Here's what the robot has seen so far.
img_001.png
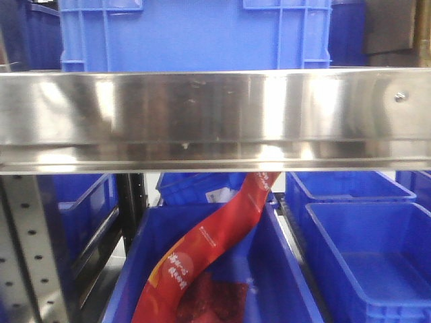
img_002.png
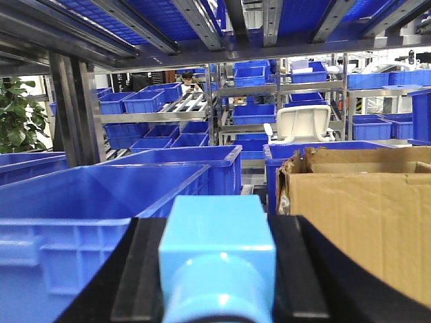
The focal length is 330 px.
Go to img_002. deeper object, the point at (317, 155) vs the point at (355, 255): point at (317, 155)
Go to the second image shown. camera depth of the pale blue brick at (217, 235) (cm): 9.1
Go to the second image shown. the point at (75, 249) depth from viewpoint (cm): 34.2
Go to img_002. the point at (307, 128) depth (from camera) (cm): 259.4
